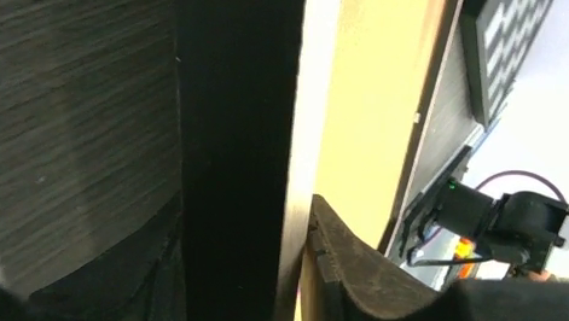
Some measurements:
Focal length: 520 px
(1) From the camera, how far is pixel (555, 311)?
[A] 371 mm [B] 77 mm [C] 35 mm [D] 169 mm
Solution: C
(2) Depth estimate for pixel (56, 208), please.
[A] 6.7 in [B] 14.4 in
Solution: A
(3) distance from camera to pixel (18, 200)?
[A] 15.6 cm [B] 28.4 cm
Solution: A
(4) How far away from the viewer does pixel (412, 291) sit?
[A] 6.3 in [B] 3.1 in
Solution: B
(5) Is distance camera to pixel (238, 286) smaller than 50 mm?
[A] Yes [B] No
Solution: B
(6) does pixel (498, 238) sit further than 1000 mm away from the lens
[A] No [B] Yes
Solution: A
